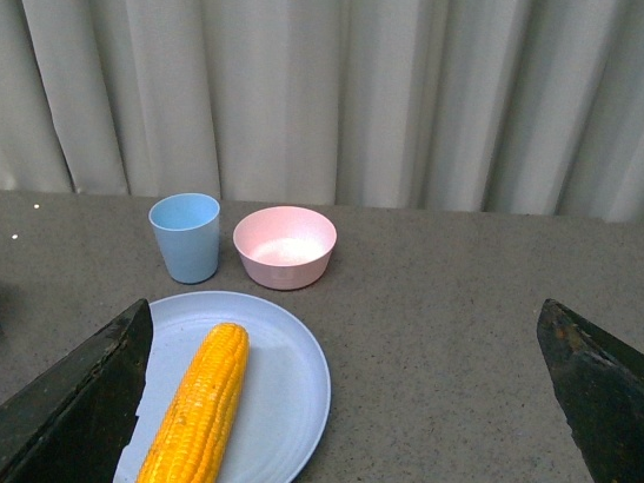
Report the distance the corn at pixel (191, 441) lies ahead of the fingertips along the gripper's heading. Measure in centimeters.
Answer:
11.8 cm
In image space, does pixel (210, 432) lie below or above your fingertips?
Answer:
below
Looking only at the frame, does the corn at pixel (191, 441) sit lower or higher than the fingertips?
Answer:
lower
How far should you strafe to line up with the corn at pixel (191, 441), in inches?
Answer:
3.2 in to the left
